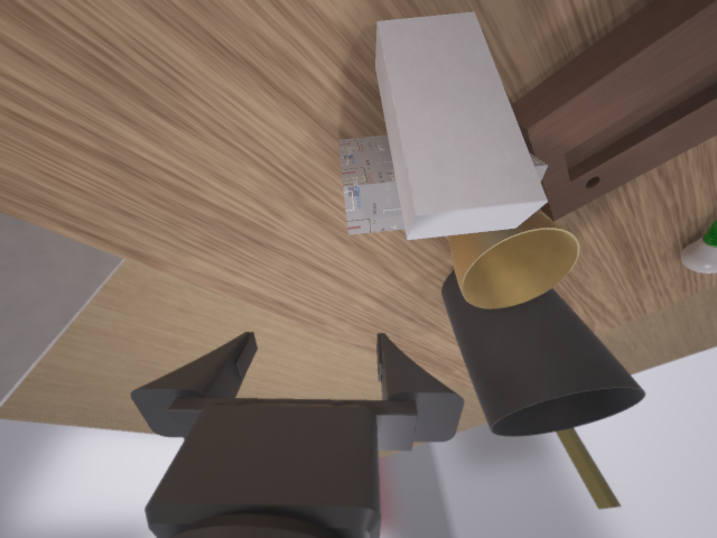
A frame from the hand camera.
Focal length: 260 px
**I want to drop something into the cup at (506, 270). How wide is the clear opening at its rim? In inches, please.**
4 inches

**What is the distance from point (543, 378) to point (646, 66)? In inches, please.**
9 inches

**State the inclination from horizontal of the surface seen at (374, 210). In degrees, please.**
0°

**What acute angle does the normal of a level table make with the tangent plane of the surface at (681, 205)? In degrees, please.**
90°

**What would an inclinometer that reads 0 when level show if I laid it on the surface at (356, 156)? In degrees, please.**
90°

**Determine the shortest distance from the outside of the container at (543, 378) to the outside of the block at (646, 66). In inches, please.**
3 inches

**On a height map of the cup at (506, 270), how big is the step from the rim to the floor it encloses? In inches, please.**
3 inches

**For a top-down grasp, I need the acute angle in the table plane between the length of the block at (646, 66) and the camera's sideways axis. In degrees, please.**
39°

